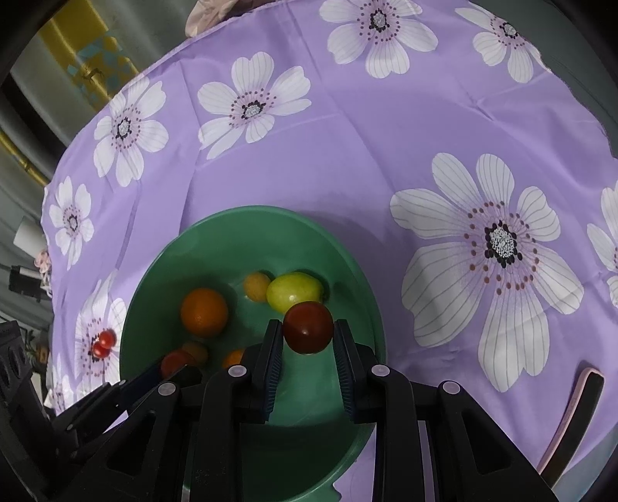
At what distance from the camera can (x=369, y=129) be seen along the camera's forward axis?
0.276 metres

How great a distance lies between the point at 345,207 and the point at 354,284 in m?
0.126

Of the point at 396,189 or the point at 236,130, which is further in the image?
the point at 236,130

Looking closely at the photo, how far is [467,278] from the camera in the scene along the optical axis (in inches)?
6.67

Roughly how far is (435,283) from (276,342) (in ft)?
0.464

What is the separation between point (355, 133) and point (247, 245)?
0.211 meters

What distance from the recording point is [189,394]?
6.5 cm

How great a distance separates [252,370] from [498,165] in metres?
0.337

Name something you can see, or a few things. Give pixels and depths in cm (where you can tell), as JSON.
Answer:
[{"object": "yellow-green oval fruit", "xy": [296, 292], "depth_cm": 17.3}, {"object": "flat black-and-pink strip", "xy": [576, 417]}]

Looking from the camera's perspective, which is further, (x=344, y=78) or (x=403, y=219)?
(x=344, y=78)

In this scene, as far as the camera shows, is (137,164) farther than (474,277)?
Yes

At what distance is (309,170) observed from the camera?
264 millimetres

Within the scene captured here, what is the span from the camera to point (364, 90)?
1.077ft

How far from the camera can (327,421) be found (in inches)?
5.81

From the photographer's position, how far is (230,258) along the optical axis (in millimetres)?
198

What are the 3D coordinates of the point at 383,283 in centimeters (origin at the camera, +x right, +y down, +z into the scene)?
(6.2, 1.5, 18.7)

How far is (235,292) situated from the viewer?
21.3 cm

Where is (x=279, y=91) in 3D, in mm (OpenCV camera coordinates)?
(-56, -341, 376)
